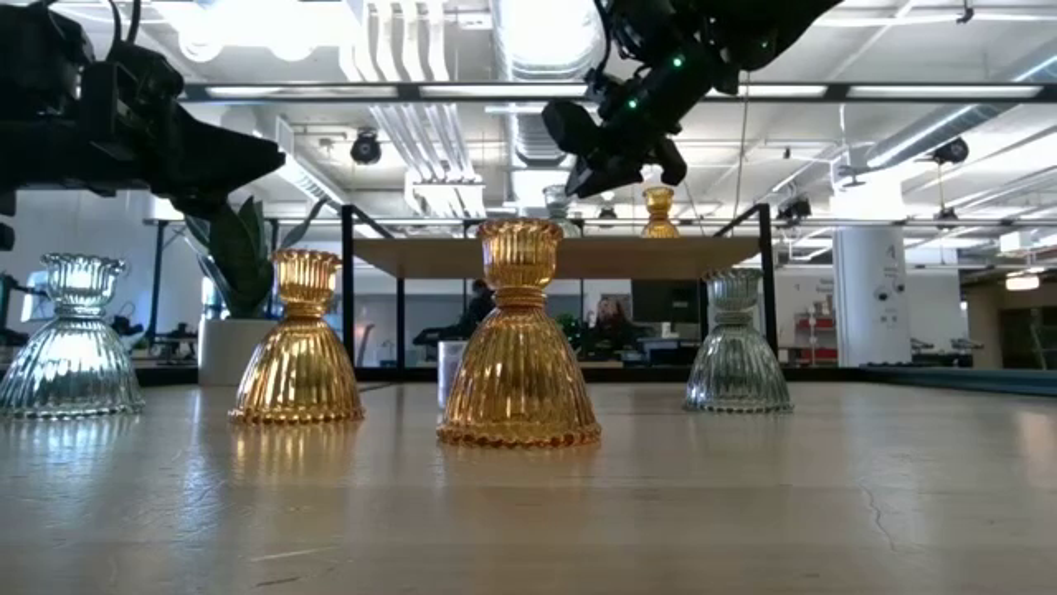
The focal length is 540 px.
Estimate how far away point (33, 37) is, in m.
0.405
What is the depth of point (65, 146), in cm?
39.8
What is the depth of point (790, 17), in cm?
47.1
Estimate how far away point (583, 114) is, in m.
0.549
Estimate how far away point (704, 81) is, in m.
0.502
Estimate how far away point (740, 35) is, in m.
0.484
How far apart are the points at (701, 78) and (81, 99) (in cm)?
47.6
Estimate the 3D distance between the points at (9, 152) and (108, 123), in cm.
12.3
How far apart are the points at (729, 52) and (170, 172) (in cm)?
48.7
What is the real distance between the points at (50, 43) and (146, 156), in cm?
12.1
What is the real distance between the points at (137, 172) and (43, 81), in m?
0.098
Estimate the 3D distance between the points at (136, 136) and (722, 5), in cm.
48.4
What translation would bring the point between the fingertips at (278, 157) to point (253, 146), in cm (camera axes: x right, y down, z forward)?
-1.0, -0.4, -2.0
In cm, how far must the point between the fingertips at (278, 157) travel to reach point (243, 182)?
3.9
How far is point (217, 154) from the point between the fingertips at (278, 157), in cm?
4.5
